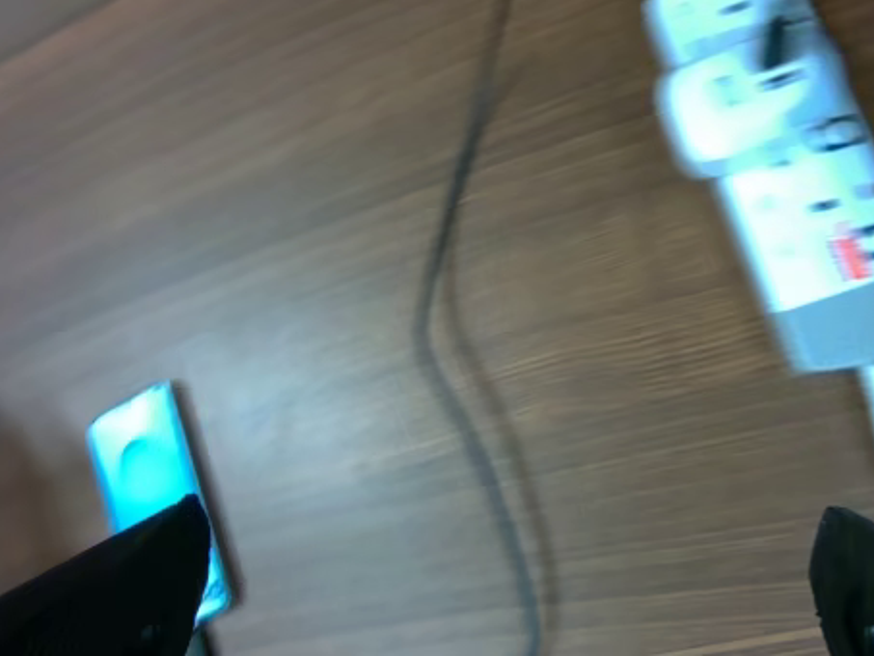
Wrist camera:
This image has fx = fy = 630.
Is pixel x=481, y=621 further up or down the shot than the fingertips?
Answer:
Down
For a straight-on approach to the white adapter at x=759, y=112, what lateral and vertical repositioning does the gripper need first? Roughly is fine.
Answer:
Right: 0.10 m and up: 0.04 m
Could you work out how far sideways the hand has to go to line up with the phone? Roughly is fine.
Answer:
Left: 0.24 m
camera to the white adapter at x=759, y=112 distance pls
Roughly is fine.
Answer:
0.26 m
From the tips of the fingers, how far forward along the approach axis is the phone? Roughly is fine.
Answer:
0.25 m
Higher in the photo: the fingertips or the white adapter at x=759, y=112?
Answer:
The white adapter at x=759, y=112
